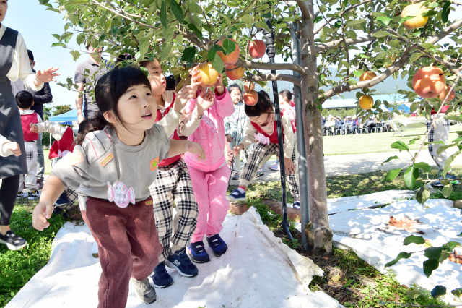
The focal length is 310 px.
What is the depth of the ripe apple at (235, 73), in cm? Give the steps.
Opposite edges: (225, 71), (244, 71)
Physical span ≈ 12.0 cm
Apparent span = 244 - 225 = 19 px
Depth = focal length · physical span / apparent span = 310 · 12.0 / 19 = 195.8 cm
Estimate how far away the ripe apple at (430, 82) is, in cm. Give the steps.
Opposite edges: (411, 82), (445, 82)
Physical span ≈ 15.1 cm
Apparent span = 445 - 411 = 34 px
Depth = focal length · physical span / apparent span = 310 · 15.1 / 34 = 137.7 cm
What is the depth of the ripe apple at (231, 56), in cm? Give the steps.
Opposite edges: (228, 38), (228, 65)
Physical span ≈ 13.2 cm
Apparent span = 65 - 38 = 27 px
Depth = focal length · physical span / apparent span = 310 · 13.2 / 27 = 151.6 cm
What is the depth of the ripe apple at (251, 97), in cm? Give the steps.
Opposite edges: (250, 90), (250, 105)
Physical span ≈ 11.7 cm
Apparent span = 105 - 90 = 15 px
Depth = focal length · physical span / apparent span = 310 · 11.7 / 15 = 241.8 cm
